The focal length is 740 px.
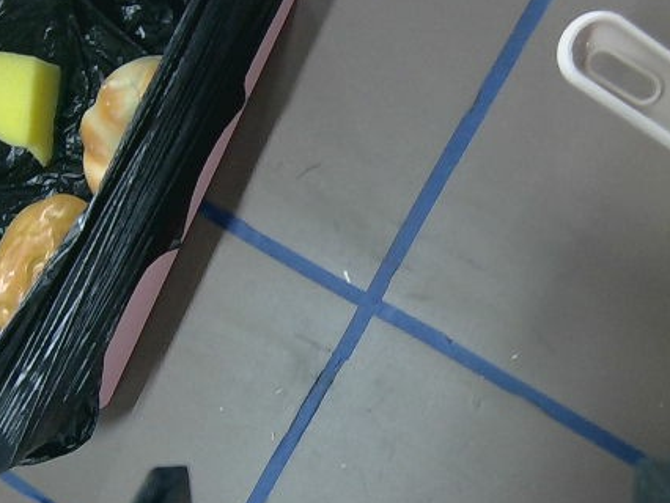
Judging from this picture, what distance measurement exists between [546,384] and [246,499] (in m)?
0.197

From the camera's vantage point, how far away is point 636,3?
380 mm

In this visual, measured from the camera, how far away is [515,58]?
1.304 ft

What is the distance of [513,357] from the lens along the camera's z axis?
40.5 cm

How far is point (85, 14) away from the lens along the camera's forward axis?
0.453 meters

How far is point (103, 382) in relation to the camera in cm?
42.9

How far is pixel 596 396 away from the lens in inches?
15.52

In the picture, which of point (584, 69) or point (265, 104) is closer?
point (584, 69)

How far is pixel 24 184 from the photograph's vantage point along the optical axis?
1.529 feet

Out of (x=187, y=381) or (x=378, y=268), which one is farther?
(x=187, y=381)

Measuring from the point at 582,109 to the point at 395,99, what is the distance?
0.101 m

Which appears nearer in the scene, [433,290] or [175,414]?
[433,290]

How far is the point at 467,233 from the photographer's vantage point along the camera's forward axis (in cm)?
40.8

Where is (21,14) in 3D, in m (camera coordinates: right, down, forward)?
(-0.192, -0.145, 0.464)

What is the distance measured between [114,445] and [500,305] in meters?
0.264

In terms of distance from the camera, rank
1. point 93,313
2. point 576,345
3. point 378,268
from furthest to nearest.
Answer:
point 378,268, point 576,345, point 93,313

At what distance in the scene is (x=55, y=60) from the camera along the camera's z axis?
1.508 ft

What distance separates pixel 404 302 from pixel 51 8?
0.278 meters

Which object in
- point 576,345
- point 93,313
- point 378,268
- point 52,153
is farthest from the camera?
point 52,153

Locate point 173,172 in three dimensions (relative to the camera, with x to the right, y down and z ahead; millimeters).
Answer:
(-80, -39, 372)

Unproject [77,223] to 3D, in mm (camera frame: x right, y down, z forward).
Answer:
(-120, -13, 350)

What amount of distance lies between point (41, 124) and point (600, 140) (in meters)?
0.318

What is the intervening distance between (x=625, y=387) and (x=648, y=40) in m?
0.183
